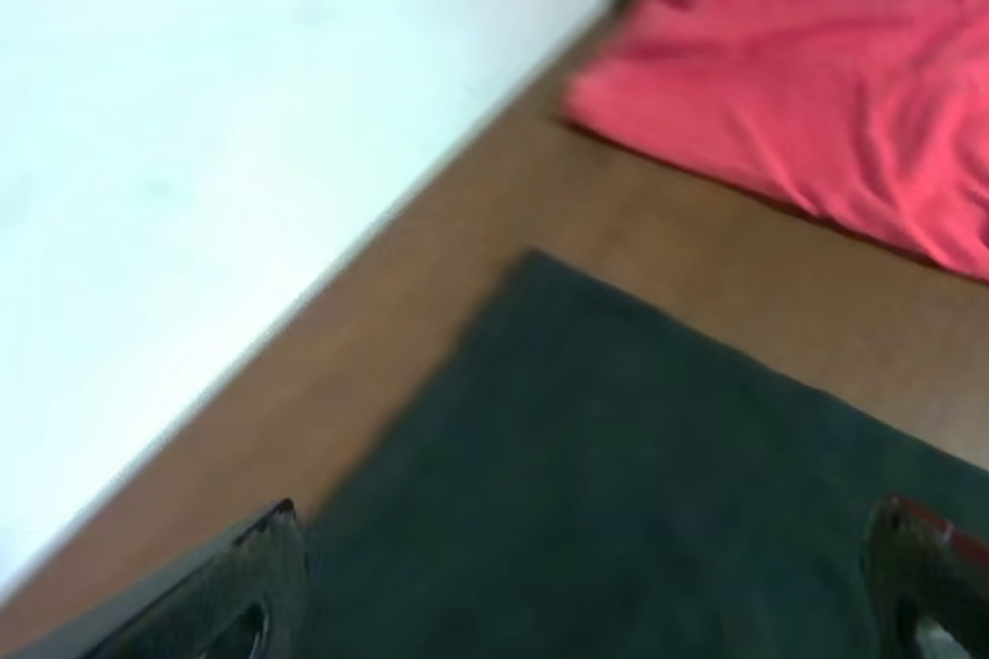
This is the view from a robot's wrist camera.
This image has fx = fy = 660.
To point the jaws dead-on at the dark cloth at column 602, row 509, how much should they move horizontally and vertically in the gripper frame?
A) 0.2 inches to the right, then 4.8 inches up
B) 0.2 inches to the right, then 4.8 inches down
B) 0.2 inches to the right, then 4.8 inches down

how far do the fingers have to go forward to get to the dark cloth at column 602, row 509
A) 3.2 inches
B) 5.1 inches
B) 5.1 inches

